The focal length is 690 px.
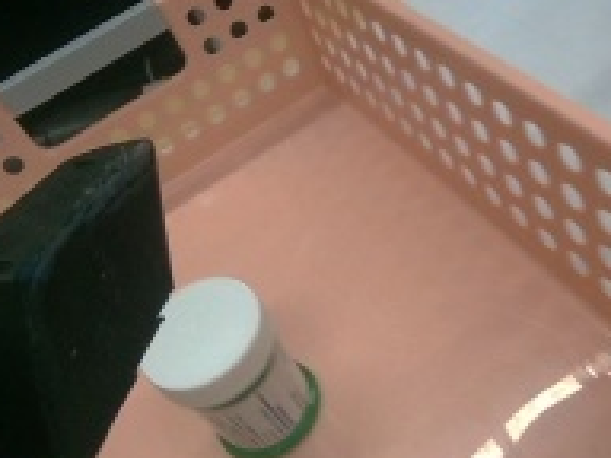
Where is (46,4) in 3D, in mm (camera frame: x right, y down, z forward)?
(-593, -519, 1663)

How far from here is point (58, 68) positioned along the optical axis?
0.311 meters

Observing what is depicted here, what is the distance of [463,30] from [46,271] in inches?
12.82

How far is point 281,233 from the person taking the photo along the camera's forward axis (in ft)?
1.008

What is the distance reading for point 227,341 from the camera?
0.205 m

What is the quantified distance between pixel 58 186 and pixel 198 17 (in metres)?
0.250

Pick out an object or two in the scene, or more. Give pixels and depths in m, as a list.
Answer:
- small white-capped jar [230,364]: 0.200 m
- pink perforated basket [529,179]: 0.216 m

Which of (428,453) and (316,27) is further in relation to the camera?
(316,27)

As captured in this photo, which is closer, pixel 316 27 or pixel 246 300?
pixel 246 300

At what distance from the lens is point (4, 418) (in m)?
0.077

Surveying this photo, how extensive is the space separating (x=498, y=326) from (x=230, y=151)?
6.81 inches

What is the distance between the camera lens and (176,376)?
204 millimetres

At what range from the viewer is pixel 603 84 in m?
0.297

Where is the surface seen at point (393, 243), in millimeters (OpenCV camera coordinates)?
(36, 6, 279)

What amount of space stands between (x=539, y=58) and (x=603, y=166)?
16.8 centimetres

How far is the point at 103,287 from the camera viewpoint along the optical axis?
89 mm

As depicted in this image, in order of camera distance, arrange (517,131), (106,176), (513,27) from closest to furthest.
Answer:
(106,176)
(517,131)
(513,27)

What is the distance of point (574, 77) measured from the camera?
0.306m
